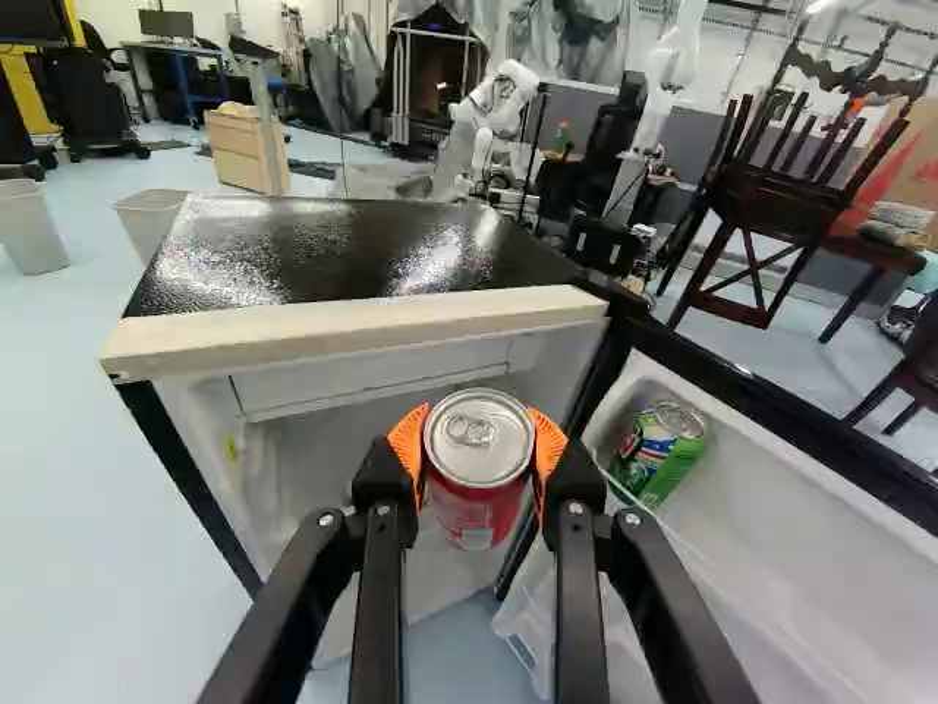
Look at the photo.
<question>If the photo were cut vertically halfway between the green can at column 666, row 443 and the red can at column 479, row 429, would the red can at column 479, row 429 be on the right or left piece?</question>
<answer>Left</answer>
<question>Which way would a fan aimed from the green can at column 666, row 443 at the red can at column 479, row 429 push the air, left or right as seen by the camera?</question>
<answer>Left</answer>
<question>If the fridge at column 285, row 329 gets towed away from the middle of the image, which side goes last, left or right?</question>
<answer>Right</answer>
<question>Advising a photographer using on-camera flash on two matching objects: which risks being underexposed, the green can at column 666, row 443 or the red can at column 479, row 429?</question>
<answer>The green can</answer>
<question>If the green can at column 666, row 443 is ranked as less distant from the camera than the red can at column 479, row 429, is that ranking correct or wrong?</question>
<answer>Wrong</answer>
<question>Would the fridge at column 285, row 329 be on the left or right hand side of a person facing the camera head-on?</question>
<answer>Right</answer>
